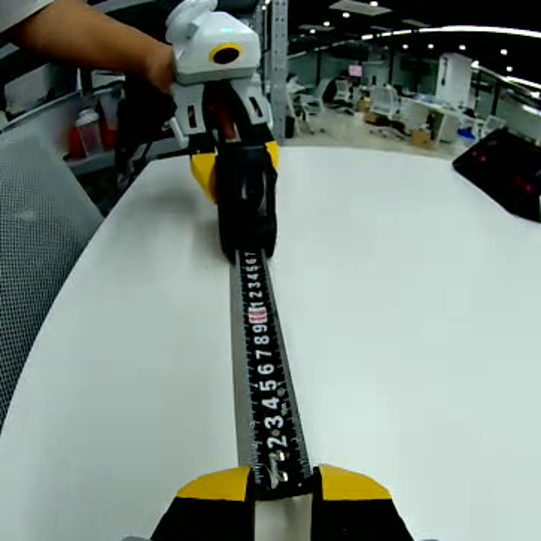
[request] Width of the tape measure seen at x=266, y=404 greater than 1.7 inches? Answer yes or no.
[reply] no
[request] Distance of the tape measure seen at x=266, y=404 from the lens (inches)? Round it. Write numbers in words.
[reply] six inches
